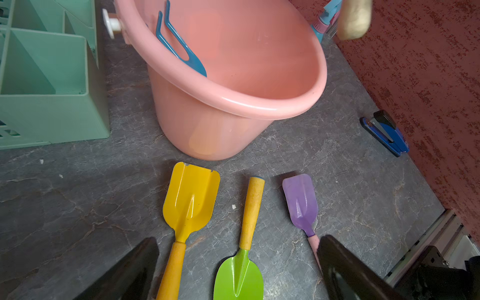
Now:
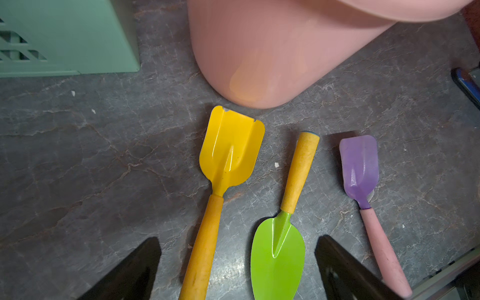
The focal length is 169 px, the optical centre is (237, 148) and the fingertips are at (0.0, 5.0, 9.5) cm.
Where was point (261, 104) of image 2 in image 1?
[217, 156]
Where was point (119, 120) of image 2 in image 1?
[86, 182]
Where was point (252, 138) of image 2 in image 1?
[210, 186]
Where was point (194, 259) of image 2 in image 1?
out of view
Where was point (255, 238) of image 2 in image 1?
[217, 280]
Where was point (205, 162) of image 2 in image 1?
[168, 212]
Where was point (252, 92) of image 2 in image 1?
[208, 148]
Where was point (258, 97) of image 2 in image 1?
[214, 151]
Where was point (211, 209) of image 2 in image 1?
[174, 257]
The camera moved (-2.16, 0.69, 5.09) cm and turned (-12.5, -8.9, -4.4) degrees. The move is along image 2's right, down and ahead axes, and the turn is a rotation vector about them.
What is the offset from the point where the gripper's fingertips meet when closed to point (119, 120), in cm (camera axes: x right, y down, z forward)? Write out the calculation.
In image 1: (86, 182)
Lens distortion: small, but non-square pixels can throw off triangulation
Depth by eye: about 19.9 cm
Right of the camera: about -14.0 cm
Down from the camera: about -3.1 cm
From the fingertips = (right, down, depth) - fingertips = (-14.0, -3.1, 19.9) - (0.0, 5.0, 9.5) = (-14.0, -8.1, 10.4) cm
Between the fingers? no
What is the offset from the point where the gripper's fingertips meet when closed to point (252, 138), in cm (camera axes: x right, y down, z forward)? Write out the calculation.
In image 1: (210, 186)
Lens distortion: small
Without the rotation = (210, 186) rotated by (12.5, 8.9, 4.4) degrees = (236, 147)
Disparity in x = 236 - 252 = -16 px
Pixels from centre = 236 - 237 = -1 px
Depth = (focal length * move right - pixels from centre * move ahead) / disparity = (169 * (-2.16) - (-1) * 5.09) / (-16) = (-365.04 - (-5.09)) / (-16) = -359.95 / (-16) = 22.5 cm
Right of the camera = (x - centre x) * depth / focal length = (252 - 237) * 22.5 / 169 = 2.0 cm
Down from the camera = (y - centre y) * depth / focal length = (138 - 148) * 22.5 / 169 = -1.3 cm
From the fingertips = (right, down, depth) - fingertips = (2.0, -1.3, 22.5) - (0.0, 5.0, 9.5) = (2.0, -6.3, 13.0) cm
Between the fingers? no
